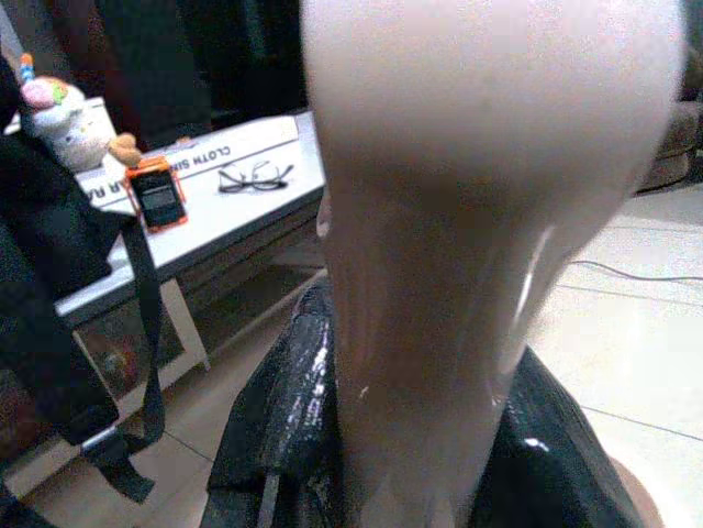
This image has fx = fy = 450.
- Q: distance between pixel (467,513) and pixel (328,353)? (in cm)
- 3.0 cm
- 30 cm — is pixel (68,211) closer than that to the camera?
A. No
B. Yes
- A. No
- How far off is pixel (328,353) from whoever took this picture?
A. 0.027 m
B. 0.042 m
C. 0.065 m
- C. 0.065 m
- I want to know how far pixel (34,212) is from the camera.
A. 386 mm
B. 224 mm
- A. 386 mm
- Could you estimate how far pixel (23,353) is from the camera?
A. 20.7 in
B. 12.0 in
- B. 12.0 in
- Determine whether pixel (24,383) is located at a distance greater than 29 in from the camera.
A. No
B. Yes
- A. No
